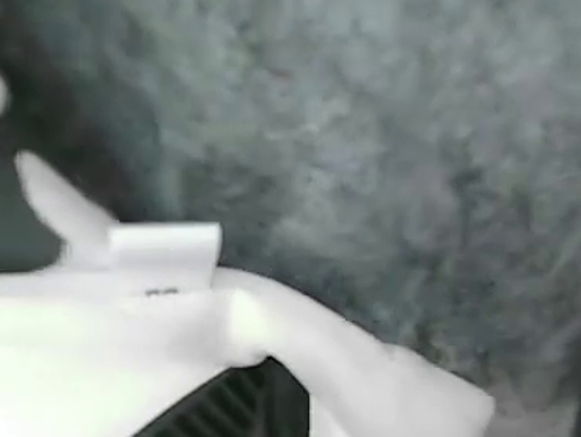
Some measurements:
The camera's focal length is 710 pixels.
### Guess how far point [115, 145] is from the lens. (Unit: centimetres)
10.0 cm

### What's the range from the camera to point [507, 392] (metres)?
0.113 m

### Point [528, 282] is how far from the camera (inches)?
3.9 in

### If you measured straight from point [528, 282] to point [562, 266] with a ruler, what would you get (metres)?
0.006 m

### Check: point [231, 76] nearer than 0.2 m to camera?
Yes

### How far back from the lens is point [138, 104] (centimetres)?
9.5 cm

